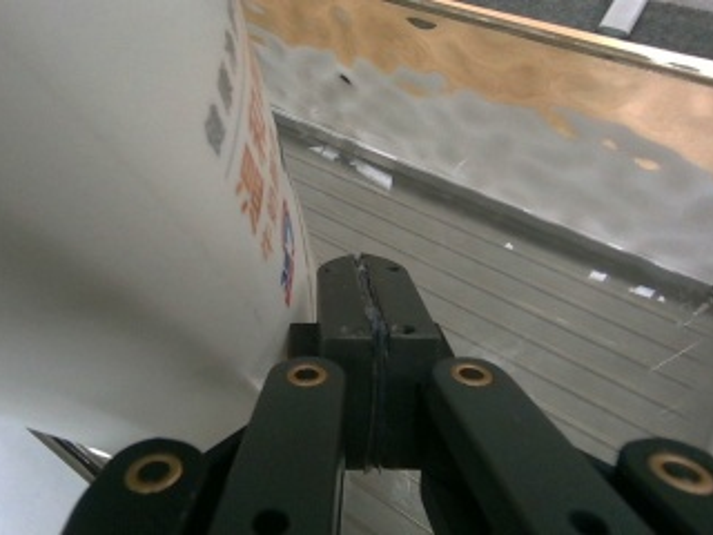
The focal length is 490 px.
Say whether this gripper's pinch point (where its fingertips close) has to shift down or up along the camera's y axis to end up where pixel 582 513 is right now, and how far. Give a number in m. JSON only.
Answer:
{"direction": "down", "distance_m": 0.018}

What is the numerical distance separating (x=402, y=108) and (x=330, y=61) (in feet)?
0.109

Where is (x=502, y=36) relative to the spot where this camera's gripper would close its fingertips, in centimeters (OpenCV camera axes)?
(4.3, -7.3, 3.0)

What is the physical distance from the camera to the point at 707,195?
0.152 m

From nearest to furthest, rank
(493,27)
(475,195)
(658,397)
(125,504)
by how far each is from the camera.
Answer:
1. (125,504)
2. (493,27)
3. (658,397)
4. (475,195)

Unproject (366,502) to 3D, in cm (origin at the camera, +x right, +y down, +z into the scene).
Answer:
(0.3, 7.4, 15.2)

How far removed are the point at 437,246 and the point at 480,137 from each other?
43 mm

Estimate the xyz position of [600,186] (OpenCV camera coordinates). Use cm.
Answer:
(8.1, -2.7, 16.9)

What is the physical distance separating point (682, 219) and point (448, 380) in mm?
134

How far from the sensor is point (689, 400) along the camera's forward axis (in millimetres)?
161

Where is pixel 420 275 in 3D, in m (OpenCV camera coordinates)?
(0.024, 0.003, 0.188)

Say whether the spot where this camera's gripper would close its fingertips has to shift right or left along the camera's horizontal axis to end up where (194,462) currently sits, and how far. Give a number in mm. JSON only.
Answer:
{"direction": "left", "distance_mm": 19}

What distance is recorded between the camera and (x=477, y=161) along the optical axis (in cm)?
19.1

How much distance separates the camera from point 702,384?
163 mm

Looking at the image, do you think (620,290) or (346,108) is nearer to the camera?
(620,290)

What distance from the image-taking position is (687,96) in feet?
0.434

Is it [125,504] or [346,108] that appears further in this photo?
[346,108]

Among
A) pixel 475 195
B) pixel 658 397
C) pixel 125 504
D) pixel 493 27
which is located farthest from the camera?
pixel 475 195

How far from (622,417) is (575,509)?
0.419 ft

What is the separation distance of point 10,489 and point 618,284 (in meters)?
0.226

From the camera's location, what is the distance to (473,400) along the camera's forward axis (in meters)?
0.067

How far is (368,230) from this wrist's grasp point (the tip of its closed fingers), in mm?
89

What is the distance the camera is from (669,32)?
1158 mm

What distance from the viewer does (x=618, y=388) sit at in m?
0.164

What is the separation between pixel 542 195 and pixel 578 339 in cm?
5.4

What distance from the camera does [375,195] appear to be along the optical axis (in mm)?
206

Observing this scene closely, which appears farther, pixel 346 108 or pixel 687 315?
pixel 346 108
